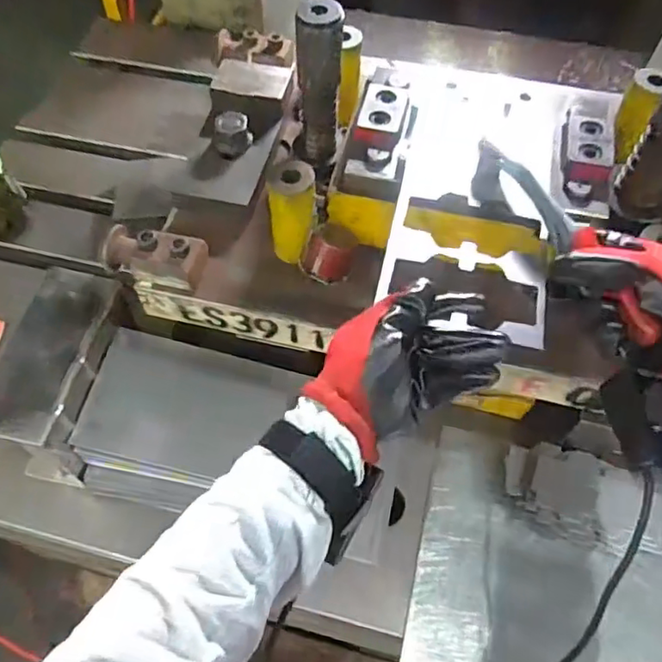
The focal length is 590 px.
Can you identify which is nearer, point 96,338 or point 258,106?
point 96,338

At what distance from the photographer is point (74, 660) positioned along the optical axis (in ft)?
0.94

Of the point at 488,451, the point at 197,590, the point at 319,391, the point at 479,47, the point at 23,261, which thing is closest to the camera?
the point at 197,590

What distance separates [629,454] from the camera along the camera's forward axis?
0.39m

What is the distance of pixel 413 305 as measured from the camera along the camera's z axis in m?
0.41

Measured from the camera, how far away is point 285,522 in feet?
1.10

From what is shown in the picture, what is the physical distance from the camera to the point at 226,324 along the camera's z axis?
1.884 feet

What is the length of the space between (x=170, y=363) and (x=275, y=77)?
0.33 m

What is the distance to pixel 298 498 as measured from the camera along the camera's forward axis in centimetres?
33.9

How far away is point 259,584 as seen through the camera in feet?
1.05

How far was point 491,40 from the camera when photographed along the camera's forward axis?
4.414 feet

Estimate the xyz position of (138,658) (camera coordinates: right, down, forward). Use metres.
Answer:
(-0.092, 0.156, 0.282)

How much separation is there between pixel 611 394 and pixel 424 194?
0.21 metres

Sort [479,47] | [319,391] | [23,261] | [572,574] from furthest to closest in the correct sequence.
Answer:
[479,47], [23,261], [572,574], [319,391]

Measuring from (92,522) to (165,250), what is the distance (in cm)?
28.2

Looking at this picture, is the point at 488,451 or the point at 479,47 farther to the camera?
the point at 479,47

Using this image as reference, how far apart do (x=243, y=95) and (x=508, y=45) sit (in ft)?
3.06

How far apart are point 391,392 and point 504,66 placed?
1.10 m

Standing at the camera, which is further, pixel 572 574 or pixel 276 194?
pixel 572 574

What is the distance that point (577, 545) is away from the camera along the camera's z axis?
55.1 cm

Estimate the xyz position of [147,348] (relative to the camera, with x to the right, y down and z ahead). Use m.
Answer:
(-0.175, 0.016, 0.559)

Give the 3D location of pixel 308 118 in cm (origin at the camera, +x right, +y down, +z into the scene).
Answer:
(-2.1, -19.7, 54.7)

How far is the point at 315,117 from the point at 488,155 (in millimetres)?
159
